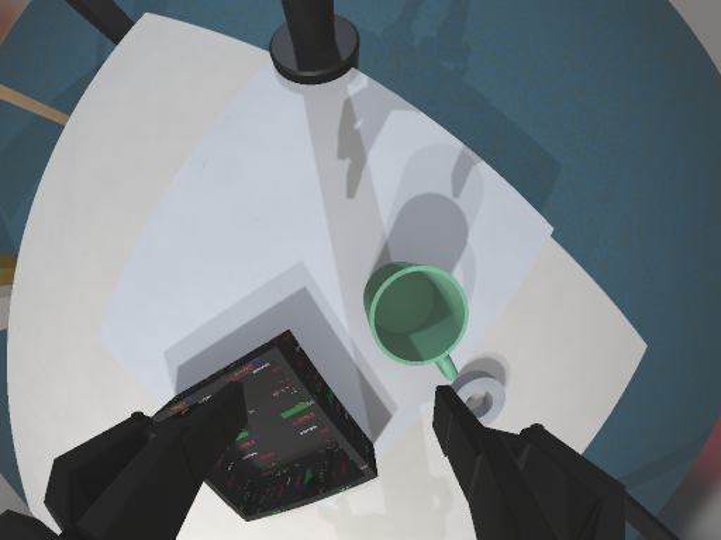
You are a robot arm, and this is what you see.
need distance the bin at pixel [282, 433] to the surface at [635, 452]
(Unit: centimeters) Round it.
246
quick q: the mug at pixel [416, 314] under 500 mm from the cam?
Yes
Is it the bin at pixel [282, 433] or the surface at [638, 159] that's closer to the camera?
bin at pixel [282, 433]
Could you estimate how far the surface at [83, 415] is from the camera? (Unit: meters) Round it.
0.26
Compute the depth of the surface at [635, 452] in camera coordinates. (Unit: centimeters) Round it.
116
